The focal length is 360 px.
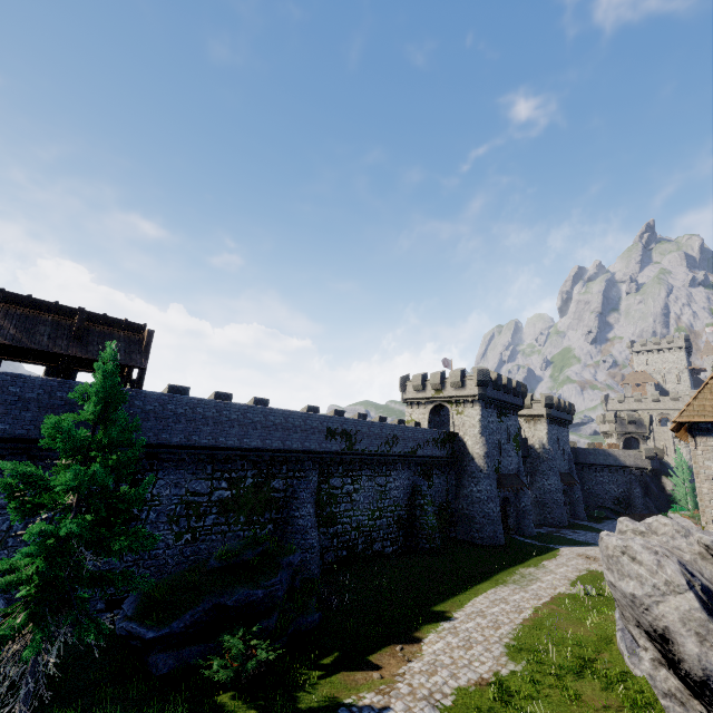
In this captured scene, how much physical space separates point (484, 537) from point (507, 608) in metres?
15.0

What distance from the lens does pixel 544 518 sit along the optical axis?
156 feet

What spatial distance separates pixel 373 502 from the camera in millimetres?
28781

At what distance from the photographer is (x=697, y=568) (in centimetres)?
1046

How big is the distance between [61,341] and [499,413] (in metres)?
38.5

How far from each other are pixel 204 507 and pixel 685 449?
8707cm

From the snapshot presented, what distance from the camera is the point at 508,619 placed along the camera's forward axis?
18109mm

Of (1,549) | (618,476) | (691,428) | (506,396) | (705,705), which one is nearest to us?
(705,705)

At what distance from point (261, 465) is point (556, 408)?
150 feet

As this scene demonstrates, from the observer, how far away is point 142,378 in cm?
1859

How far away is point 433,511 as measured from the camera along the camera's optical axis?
3198cm

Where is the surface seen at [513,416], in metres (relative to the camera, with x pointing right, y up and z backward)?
(18.65, -7.10, -42.47)

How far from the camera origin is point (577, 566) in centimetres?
2773

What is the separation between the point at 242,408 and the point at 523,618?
61.6 ft

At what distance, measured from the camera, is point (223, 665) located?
40.5 feet

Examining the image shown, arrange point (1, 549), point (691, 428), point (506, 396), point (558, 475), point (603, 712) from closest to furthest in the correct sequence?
1. point (603, 712)
2. point (1, 549)
3. point (691, 428)
4. point (506, 396)
5. point (558, 475)

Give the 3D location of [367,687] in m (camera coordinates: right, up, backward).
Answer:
(0.37, -11.69, -12.57)

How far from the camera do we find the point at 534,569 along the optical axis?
26.4 metres

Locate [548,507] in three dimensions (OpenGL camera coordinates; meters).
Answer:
(25.59, -20.10, -47.47)

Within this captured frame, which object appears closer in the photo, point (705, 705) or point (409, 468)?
point (705, 705)

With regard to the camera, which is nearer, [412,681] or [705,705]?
[705,705]

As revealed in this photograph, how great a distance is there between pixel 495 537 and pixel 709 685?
26189 mm

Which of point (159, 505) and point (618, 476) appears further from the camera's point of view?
point (618, 476)
